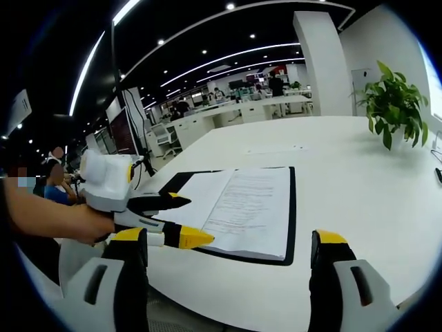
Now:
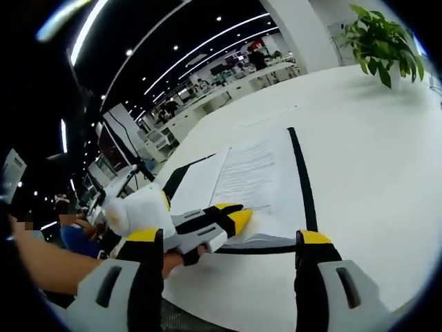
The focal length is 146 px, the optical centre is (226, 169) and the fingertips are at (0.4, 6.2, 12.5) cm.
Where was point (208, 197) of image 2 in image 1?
[210, 207]
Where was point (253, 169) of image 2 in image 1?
[253, 194]
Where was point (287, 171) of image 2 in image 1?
[281, 204]
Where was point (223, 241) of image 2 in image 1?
[216, 245]
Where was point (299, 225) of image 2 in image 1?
[281, 247]
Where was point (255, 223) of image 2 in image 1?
[248, 237]
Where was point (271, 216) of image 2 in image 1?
[262, 234]
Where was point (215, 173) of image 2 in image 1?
[218, 188]
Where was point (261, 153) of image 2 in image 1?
[262, 183]
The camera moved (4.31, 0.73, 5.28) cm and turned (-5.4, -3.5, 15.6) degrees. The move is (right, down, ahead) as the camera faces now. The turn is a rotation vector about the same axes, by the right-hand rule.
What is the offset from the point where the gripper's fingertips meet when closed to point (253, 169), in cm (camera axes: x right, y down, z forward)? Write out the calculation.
Match in image 1: (253, 194)
Lens distortion: small
With the camera's turn undone = (253, 194) rotated by (5.4, 3.5, -15.6) degrees = (266, 171)
Shift in x = 266 − 253 = 13 px
Pixels from centre = 266 − 226 = 40 px
Depth = (focal length × move right − pixels from centre × move ahead) ÷ shift = (146 × 4.31 − 40 × 5.28) ÷ 13 = (629.26 − 211.2) ÷ 13 = 418.06 ÷ 13 = 32.2 cm
Right of the camera ≈ 5.9 cm
Down from the camera ≈ -0.2 cm
From the fingertips = (right, down, depth) − fingertips = (5.9, -0.2, 32.2) − (0.4, 6.2, 12.5) = (5.5, -6.4, 19.7) cm
Between the fingers? no
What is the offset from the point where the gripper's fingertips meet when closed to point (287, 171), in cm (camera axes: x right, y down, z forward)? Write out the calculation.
Match in image 1: (281, 204)
Lens distortion: small
With the camera's turn undone = (281, 204) rotated by (5.4, 3.5, -15.6) degrees = (296, 173)
Shift in x = 296 − 287 = 9 px, too small to triangulate
Estimated depth ≈ 25.1 cm
Right of the camera ≈ 11.1 cm
Down from the camera ≈ 0.4 cm
From the fingertips = (right, down, depth) − fingertips = (11.1, 0.4, 25.1) − (0.4, 6.2, 12.5) = (10.7, -5.8, 12.6) cm
Between the fingers? no
